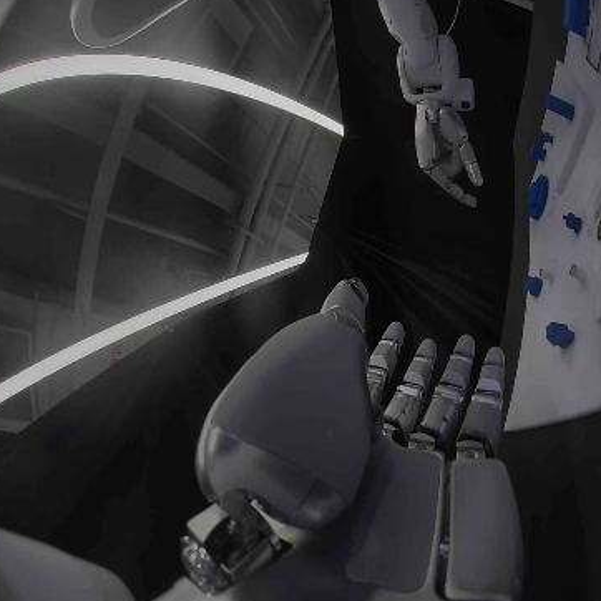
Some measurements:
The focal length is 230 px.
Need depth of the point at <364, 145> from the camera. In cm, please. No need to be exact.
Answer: 147 cm
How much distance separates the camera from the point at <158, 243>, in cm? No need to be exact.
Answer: 199 cm
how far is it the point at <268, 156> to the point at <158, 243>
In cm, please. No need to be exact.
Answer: 141 cm
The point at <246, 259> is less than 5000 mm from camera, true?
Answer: Yes
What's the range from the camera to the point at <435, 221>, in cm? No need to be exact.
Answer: 107 cm
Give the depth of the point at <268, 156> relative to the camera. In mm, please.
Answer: 2437 mm
